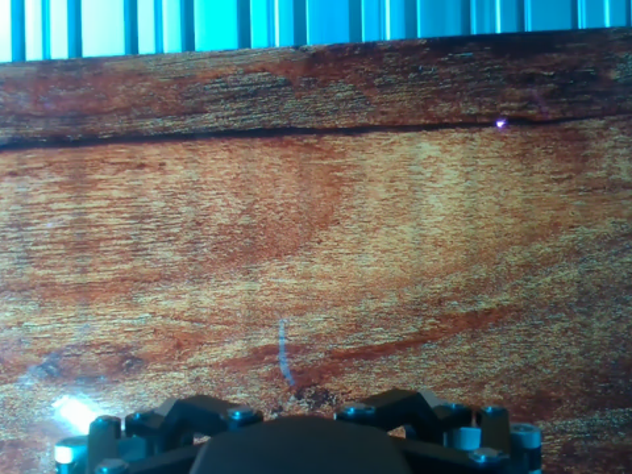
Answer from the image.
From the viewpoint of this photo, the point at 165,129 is 42.5 centimetres away.
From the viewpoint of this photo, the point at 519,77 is 43.1 centimetres away.
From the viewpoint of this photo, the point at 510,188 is 43.2 centimetres away.
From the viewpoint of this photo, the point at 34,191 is 42.2 centimetres away.
